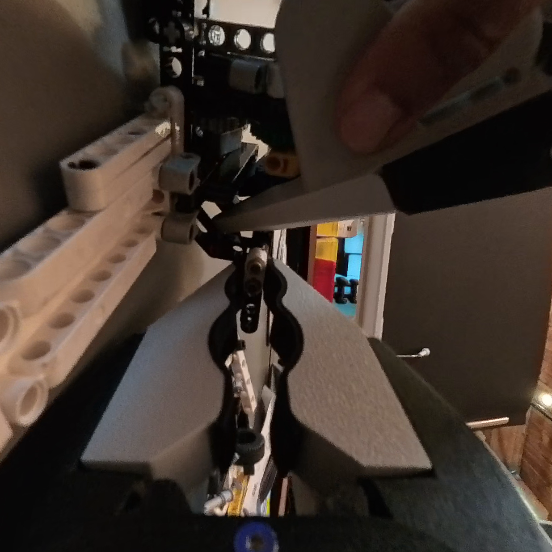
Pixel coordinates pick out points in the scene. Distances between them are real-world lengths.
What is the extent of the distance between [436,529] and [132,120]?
111 millimetres

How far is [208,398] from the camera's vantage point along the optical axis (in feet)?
0.24

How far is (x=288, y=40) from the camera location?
3.63 inches

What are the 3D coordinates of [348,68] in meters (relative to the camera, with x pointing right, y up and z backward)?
(0.017, 0.051, -0.094)

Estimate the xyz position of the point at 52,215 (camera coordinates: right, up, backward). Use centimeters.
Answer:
(-4.7, 1.2, -7.3)

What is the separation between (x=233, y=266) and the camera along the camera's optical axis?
124 millimetres

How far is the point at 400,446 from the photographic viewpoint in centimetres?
6.7

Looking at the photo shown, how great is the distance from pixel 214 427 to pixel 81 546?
2.8 cm

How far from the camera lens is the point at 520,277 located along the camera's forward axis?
53.3 centimetres

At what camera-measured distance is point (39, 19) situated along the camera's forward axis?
6.7 cm

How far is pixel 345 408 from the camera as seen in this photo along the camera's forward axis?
74mm

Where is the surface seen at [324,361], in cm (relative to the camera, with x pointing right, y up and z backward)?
(1.1, -2.1, -8.6)

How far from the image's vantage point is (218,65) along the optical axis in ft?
0.36

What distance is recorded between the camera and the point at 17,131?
0.06 meters

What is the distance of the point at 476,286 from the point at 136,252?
1.708 feet
